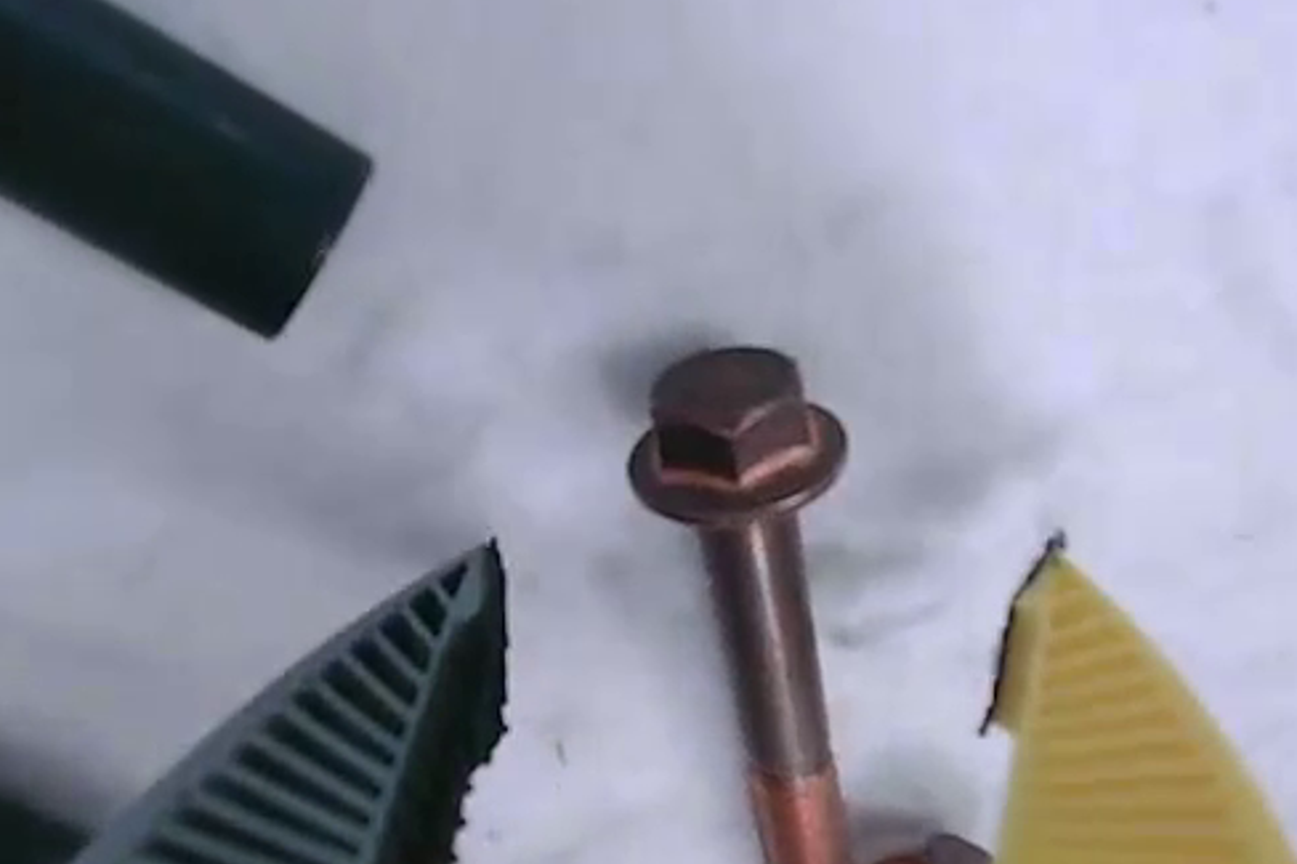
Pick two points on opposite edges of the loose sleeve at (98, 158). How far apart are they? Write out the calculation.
Real size: about 2.0 cm
Edge pixels: (61, 226), (166, 35)
Size in the image = sqrt((166 - 61)^2 + (226 - 35)^2) = 218 px
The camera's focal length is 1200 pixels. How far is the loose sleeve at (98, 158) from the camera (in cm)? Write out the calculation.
Distance from the camera = focal length * real size / size in the image = 1200 * 2.0 / 218 = 11.0 cm
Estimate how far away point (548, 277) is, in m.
0.12
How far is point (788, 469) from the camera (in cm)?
12.1
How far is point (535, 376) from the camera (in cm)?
12.9
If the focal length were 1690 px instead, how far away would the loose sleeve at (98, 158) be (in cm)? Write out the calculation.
Distance from the camera = focal length * real size / size in the image = 1690 * 2.0 / 218 = 15.5 cm
